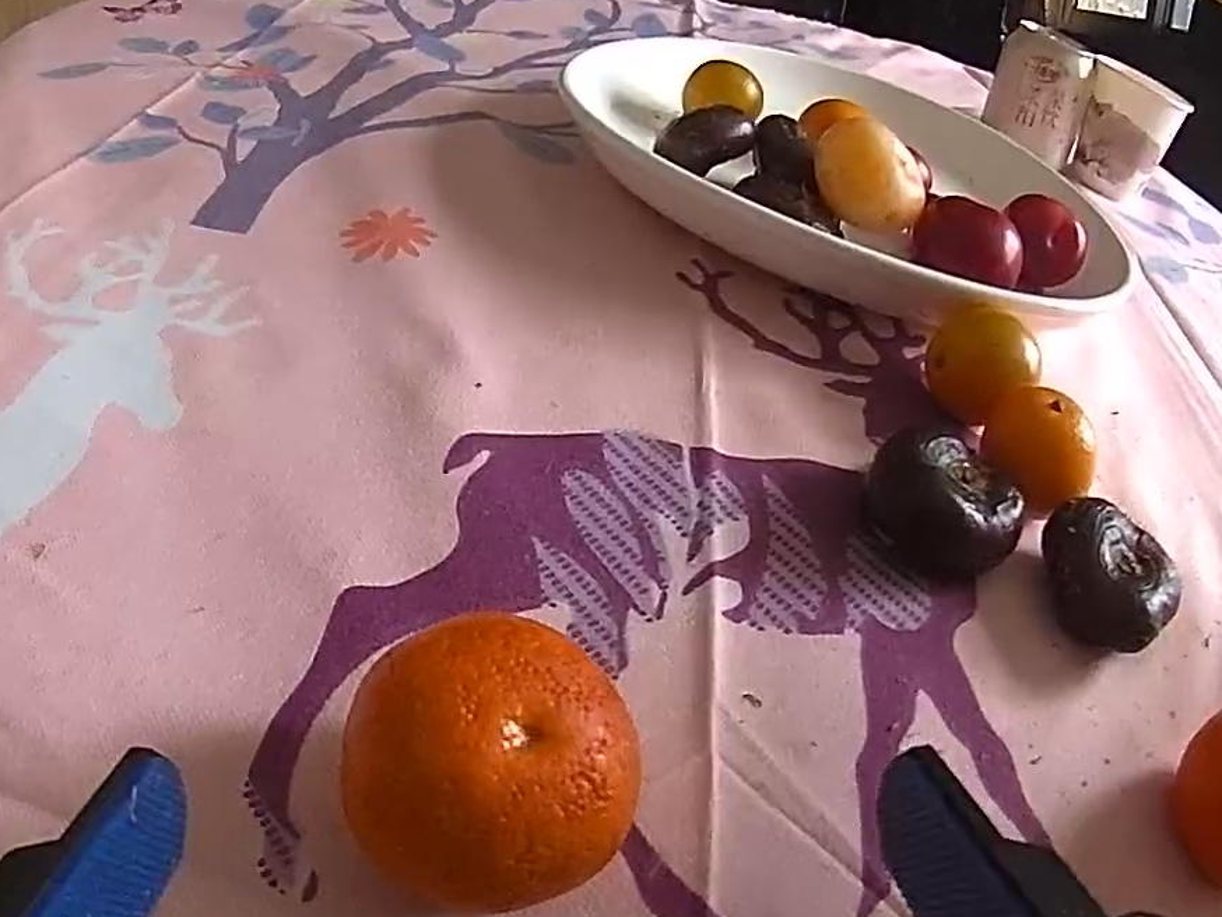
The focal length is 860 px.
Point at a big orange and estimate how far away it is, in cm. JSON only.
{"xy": [488, 776], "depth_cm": 11.2}
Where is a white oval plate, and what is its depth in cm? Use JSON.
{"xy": [621, 88], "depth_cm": 35.6}
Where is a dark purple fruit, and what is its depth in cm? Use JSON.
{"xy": [1117, 587], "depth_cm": 17.4}
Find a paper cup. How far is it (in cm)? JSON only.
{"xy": [1134, 113], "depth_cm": 38.8}
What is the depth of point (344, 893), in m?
0.132
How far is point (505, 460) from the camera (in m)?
0.208
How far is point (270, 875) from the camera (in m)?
0.132
